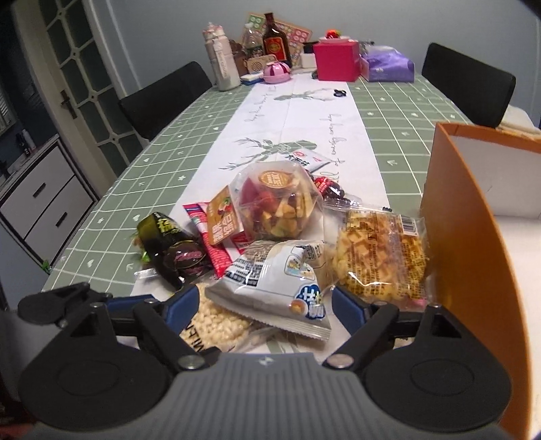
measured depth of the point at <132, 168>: 507 mm
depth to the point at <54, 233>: 1360 mm
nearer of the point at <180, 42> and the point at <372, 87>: the point at <372, 87>
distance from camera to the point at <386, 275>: 169 mm
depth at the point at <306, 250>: 198 mm
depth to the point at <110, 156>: 1595 mm
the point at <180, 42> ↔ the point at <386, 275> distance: 1192 mm
